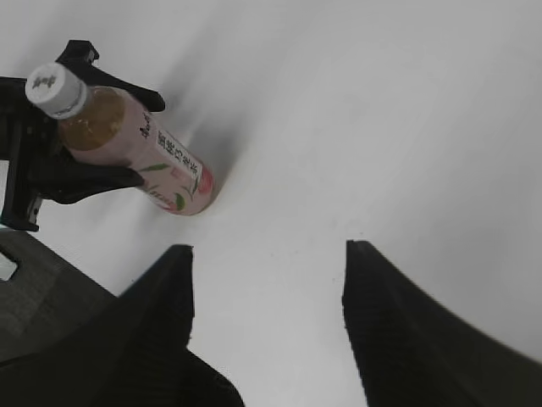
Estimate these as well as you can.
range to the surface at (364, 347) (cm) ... 10.2
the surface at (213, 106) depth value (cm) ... 49.1
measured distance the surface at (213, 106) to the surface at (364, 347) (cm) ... 42.2
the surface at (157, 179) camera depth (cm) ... 35.3
